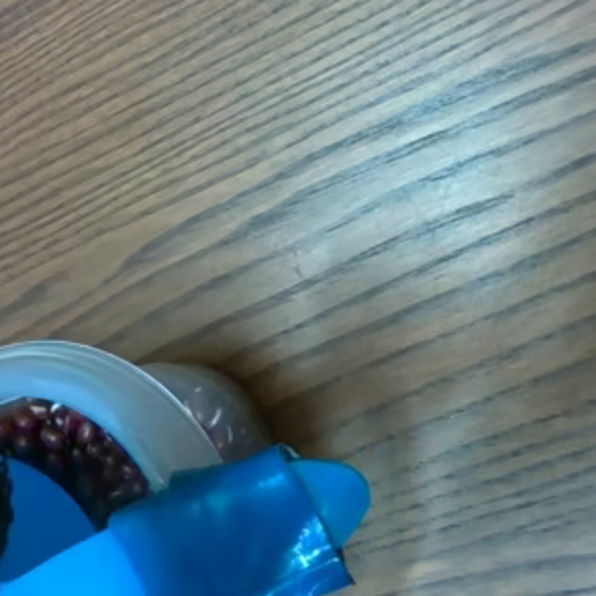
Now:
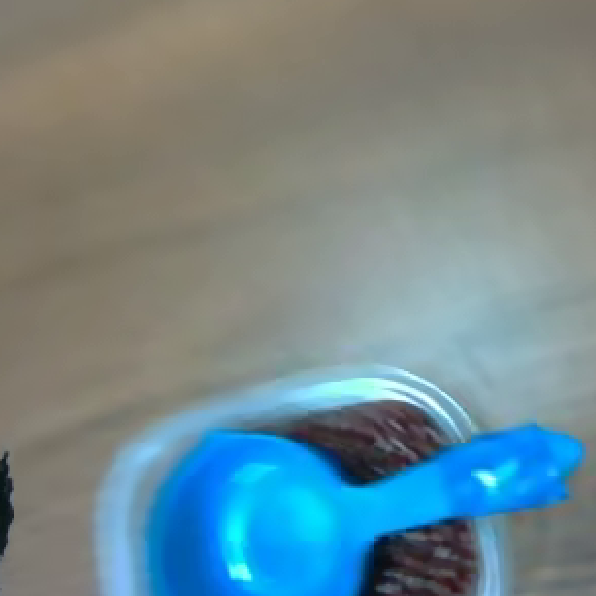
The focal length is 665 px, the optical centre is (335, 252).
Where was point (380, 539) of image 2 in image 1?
out of view
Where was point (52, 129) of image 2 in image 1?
out of view
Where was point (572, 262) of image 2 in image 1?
[427, 65]
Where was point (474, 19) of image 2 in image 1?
out of view
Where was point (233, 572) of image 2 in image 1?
out of view
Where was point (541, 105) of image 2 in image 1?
out of view
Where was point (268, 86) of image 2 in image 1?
out of view
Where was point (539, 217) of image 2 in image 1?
out of view
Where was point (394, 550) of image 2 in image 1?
out of view
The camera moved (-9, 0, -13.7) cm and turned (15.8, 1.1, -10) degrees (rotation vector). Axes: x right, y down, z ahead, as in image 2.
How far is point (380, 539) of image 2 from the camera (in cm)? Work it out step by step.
Same point in image 1: out of view, so can't triangulate
Depth by eye ≈ 25.7 cm
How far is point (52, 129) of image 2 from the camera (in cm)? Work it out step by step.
Same point in image 1: out of view, so can't triangulate
Depth by eye ≈ 42.4 cm
